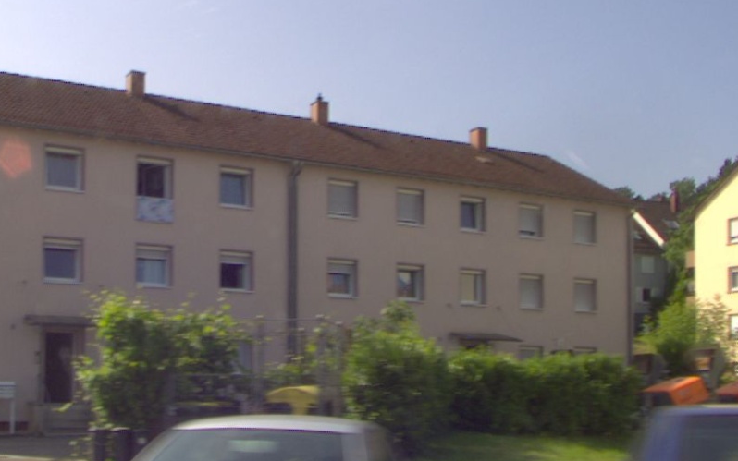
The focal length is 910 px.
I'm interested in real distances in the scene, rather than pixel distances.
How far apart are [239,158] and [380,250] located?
610 cm

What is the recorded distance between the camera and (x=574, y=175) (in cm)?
4206

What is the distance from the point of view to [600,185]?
1635 inches

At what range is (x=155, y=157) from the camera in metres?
27.8

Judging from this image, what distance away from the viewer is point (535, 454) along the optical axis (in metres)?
19.1

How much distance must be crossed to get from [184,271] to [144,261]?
50.0 inches

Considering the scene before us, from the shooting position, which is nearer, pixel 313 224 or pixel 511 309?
pixel 313 224

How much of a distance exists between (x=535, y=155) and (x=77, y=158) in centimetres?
2336

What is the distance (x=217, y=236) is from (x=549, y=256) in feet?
46.7

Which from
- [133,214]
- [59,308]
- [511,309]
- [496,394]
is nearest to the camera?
[496,394]

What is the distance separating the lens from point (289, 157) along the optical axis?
100ft

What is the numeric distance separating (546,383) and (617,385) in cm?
277

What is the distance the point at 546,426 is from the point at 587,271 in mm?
14404

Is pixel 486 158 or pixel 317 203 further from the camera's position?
pixel 486 158

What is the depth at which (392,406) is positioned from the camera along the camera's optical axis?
1675cm

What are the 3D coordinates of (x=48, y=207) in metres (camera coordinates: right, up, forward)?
(-9.29, 0.74, 25.59)

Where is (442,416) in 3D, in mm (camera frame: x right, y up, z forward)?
(1677, -4157, 21419)

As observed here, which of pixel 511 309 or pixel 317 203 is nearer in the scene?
pixel 317 203

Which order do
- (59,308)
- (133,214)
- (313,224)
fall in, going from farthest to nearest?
(313,224) > (133,214) > (59,308)

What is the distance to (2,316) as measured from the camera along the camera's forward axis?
24354mm

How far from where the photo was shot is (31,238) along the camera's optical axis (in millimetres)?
25166

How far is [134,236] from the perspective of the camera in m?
27.0

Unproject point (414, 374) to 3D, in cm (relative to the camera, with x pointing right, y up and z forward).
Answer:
(83, -258, 1719)
